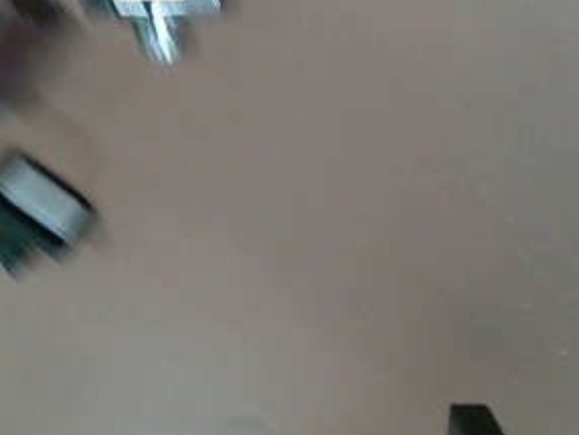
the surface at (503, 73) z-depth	0.329 meters
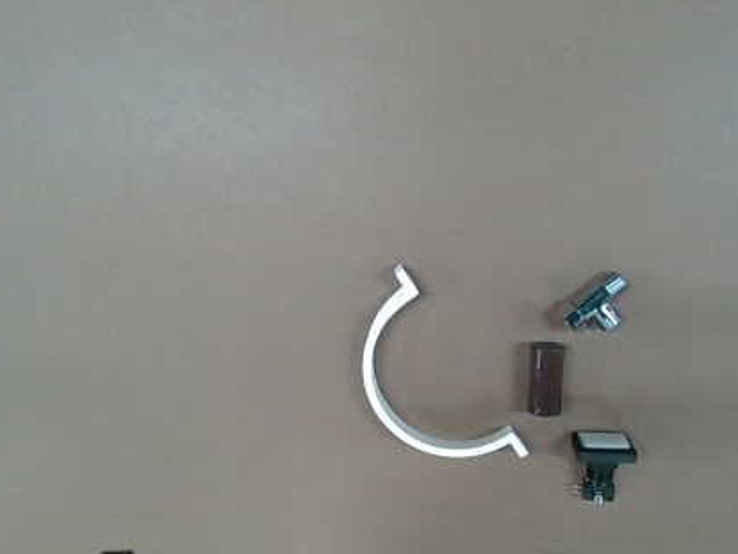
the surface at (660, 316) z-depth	0.590 meters
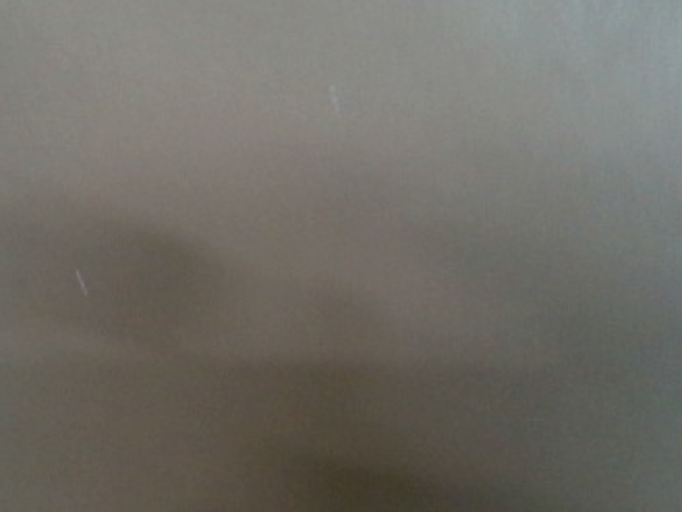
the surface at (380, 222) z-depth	0.254 meters
